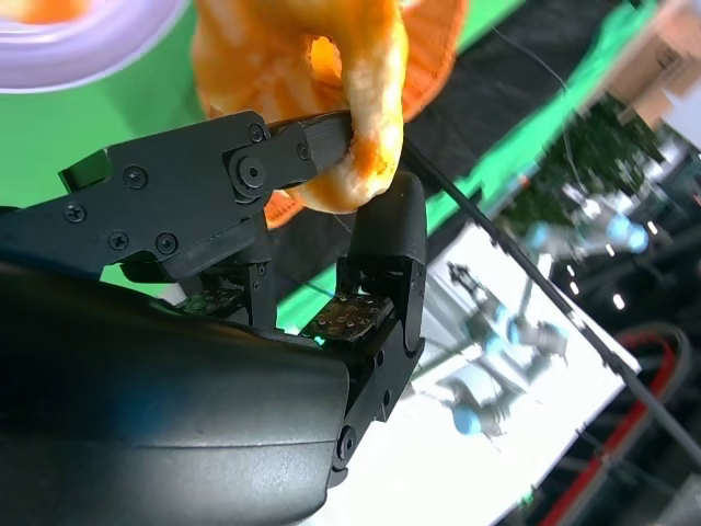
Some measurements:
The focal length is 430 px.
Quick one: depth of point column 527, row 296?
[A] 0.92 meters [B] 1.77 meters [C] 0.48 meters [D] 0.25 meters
B
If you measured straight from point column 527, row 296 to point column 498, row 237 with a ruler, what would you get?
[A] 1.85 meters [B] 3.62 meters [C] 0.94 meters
C
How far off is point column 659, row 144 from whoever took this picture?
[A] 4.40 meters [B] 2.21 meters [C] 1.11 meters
A
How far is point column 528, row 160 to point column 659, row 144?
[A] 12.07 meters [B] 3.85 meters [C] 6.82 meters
B
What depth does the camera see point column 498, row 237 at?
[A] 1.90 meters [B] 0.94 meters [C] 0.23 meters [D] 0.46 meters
B
